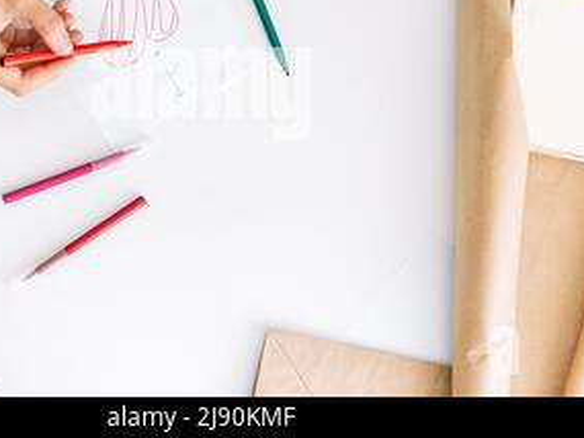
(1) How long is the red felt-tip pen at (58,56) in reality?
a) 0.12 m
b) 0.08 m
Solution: a
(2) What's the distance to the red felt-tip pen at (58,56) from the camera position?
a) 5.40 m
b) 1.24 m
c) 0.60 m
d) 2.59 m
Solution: b
